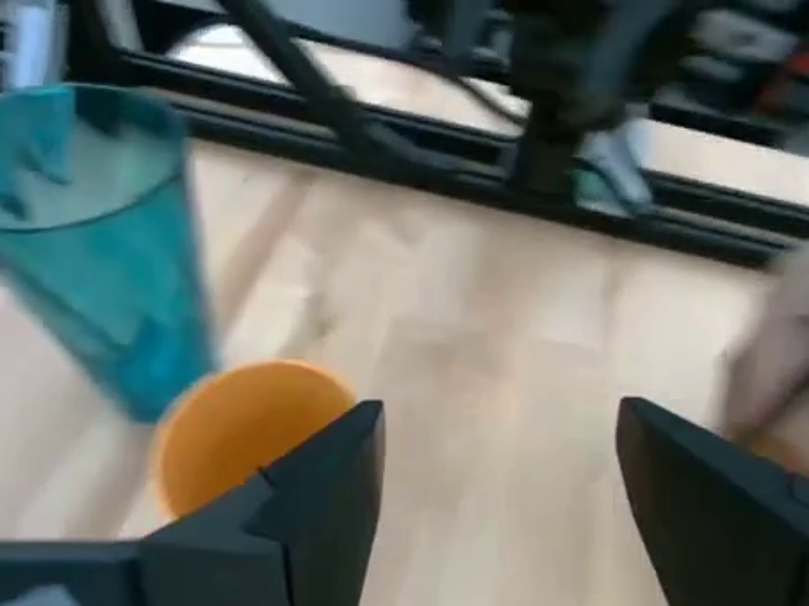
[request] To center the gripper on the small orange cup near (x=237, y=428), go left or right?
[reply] Hmm, left.
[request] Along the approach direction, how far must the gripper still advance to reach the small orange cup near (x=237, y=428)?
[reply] That'd be 10.1 cm.
